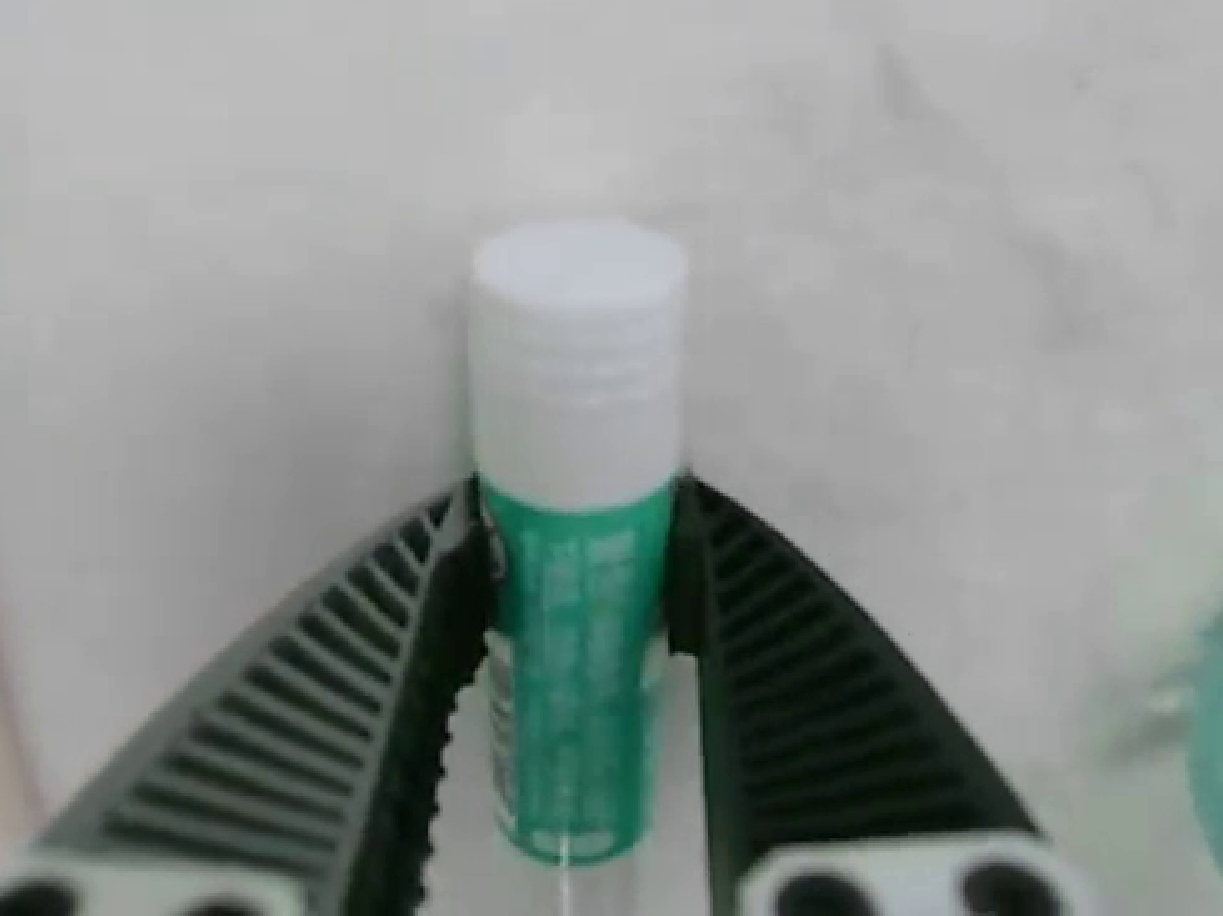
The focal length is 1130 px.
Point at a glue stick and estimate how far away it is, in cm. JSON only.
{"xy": [581, 441], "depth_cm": 11.0}
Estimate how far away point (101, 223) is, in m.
0.127
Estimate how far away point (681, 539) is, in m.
0.116
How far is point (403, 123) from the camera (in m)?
0.121
